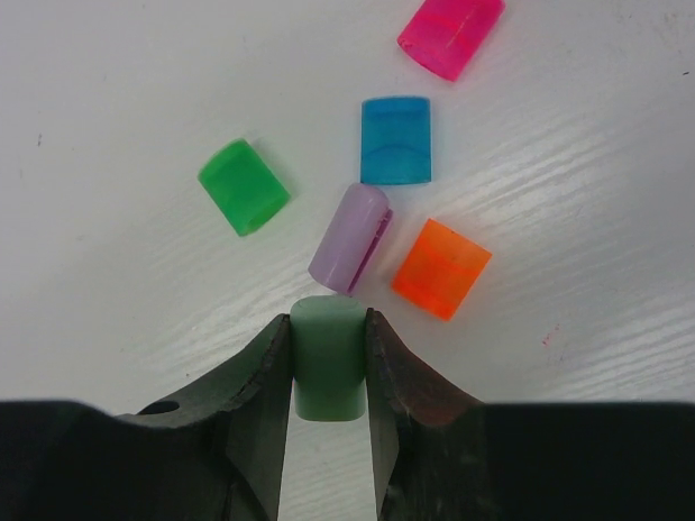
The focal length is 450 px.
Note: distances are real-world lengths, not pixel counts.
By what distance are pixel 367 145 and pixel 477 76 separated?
0.049 meters

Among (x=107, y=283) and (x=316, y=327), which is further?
(x=107, y=283)

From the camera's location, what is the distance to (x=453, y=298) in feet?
0.532

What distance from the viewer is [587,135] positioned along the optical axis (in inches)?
6.38

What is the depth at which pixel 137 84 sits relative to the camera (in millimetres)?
195

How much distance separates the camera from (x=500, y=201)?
16.8 centimetres

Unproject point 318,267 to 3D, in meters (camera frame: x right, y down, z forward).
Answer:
(-0.011, 0.003, 0.165)

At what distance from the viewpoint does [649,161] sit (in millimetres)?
158

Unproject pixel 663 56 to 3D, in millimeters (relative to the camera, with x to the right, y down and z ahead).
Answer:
(112, -72, 157)

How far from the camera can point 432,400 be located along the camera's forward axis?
0.076 meters

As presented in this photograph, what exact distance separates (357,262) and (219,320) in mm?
70

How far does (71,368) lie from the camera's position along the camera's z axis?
0.676 feet

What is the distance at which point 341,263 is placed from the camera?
0.162 m

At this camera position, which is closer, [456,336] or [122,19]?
[456,336]

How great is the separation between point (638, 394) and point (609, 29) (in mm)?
133

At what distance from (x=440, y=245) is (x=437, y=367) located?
0.162ft

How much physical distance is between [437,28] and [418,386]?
0.436 feet

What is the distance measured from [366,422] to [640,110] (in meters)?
0.156

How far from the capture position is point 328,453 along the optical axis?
18.4 cm

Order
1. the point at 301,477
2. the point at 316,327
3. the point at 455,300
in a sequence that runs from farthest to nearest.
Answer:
the point at 301,477 → the point at 455,300 → the point at 316,327

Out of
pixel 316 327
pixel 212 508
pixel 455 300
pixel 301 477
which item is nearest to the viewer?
pixel 212 508

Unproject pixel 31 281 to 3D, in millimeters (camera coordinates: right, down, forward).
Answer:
(-151, 10, 209)

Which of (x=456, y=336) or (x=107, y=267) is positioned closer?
(x=456, y=336)
